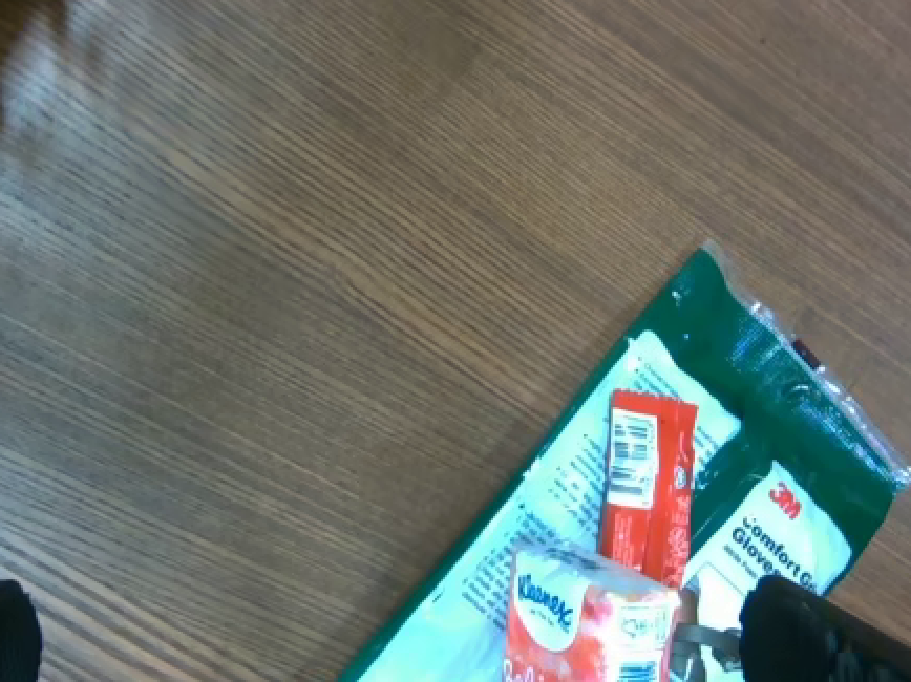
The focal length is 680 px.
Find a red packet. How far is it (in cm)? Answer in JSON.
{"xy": [651, 452], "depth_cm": 23.0}
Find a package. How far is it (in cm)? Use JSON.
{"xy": [590, 609], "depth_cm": 18.9}
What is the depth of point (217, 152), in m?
0.222
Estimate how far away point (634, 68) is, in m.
0.252
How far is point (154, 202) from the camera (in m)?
0.218
